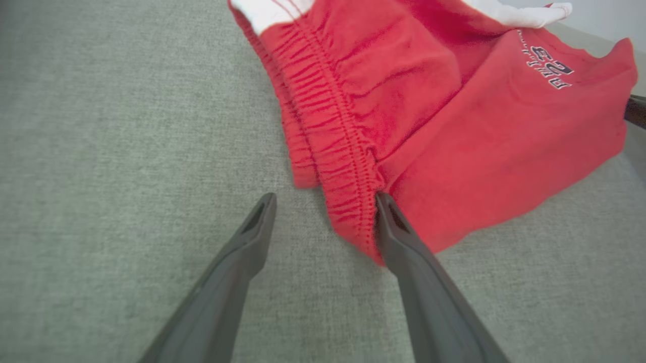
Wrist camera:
[INFO] the elastic waistband at pixel <332, 131> camera range (meters): 0.09
[INFO] camera range to point <282, 160> (meters): 0.11
[INFO] point <341, 162> depth from viewpoint (meters): 0.09
[INFO] point <494, 295> observed depth (meters): 0.11
[INFO] estimated depth of point <106, 311> (meters): 0.08
[INFO] point <126, 221> depth from viewpoint (meters): 0.09
[INFO] depth at point <100, 128> (meters): 0.10
